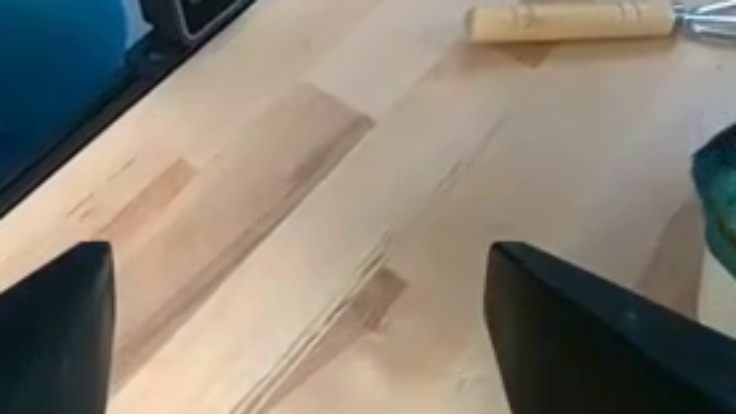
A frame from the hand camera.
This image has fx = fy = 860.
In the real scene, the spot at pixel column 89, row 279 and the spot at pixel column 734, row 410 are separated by 6 cm, point to point.
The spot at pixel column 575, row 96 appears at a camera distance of 40 cm.
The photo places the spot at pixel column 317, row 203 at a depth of 36 cm.
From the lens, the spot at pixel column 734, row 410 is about 7 cm away.
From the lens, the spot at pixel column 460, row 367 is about 33 cm away.
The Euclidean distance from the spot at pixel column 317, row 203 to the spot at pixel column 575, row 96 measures 13 cm.
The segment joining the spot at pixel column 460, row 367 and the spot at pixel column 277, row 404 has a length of 7 cm.
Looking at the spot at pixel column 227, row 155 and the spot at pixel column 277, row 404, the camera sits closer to the spot at pixel column 277, row 404.
